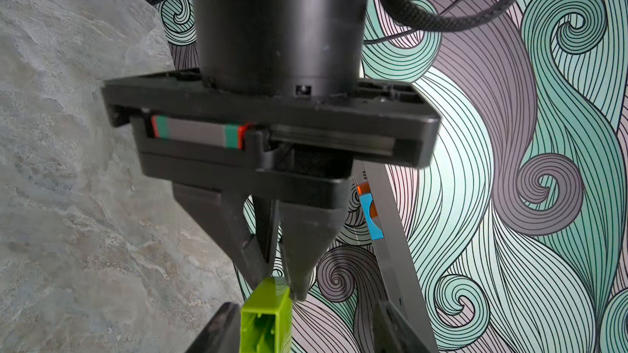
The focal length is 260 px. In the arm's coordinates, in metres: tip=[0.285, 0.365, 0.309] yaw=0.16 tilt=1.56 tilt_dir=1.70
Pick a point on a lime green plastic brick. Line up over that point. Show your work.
Lime green plastic brick: at (265, 347)
Where the gripper would land: (272, 322)
Gap right in the picture ≈ 0.009 m (measured parallel to the ground, though from here the point appears left of the landing spot)
Gap up in the picture ≈ -0.002 m
Picture right, in the arm's axes = (cos(yaw), sin(yaw)) = (cos(0.16), sin(0.16)) = (0.987, 0.159)
Picture up, in the arm's axes = (-sin(yaw), cos(yaw)) = (-0.159, 0.987)
Move = gap right × picture right + gap up × picture up = 0.009 × (0.987, 0.159) + (-0.002) × (-0.159, 0.987) = (0.009, -0.001) m
Goal = tip + move = (0.285, 0.365) + (0.009, -0.001) = (0.294, 0.364) m
Distance to move = √(0.009² + (-0.001)²) = 0.009 m
Lined up before moving (within 0.02 m)? 0.009 < 0.02, so yes
